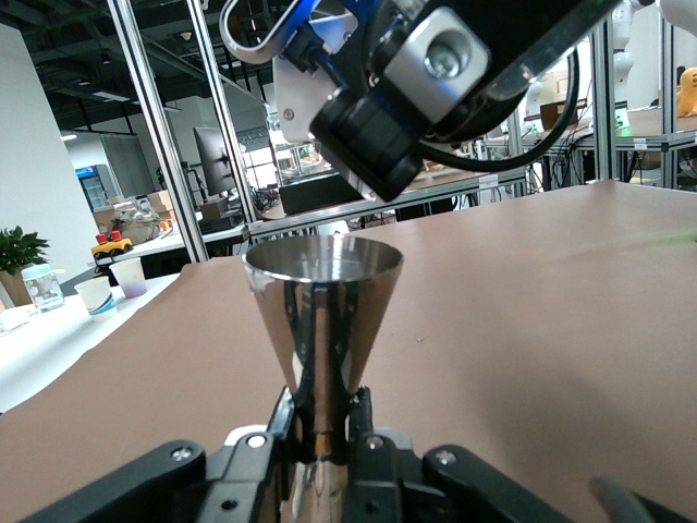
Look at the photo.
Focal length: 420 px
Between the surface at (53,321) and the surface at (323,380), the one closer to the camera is the surface at (323,380).
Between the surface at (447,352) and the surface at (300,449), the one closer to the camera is the surface at (300,449).
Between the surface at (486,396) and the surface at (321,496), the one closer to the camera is the surface at (321,496).
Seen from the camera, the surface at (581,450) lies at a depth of 0.304 m.
